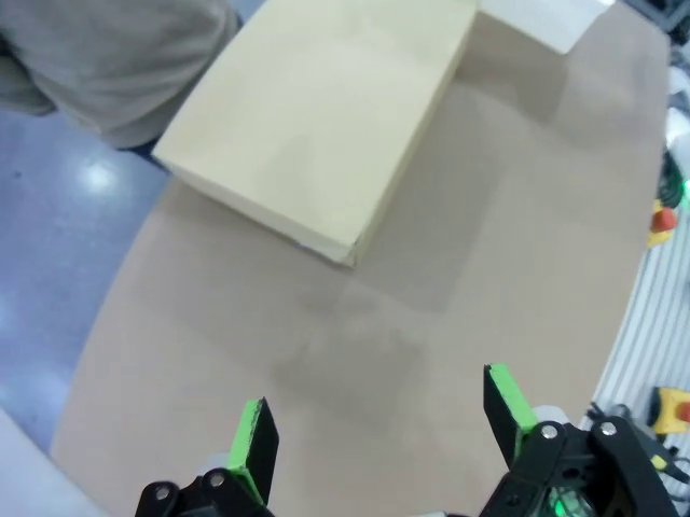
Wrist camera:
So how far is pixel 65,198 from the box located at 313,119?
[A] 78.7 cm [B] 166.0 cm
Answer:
[B] 166.0 cm
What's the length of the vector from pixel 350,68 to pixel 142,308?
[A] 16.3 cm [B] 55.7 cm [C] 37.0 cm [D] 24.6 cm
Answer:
[C] 37.0 cm
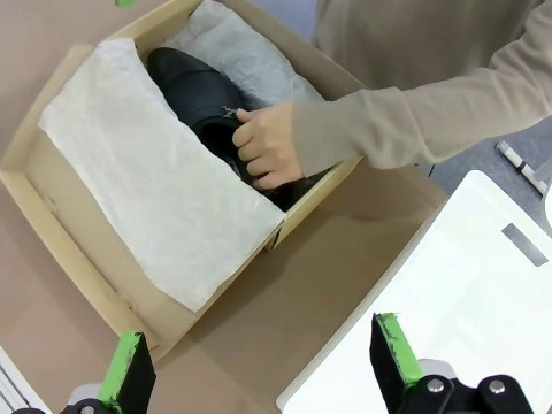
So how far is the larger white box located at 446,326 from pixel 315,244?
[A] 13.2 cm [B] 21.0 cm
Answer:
[B] 21.0 cm
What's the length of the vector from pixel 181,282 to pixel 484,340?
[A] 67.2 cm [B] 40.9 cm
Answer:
[B] 40.9 cm
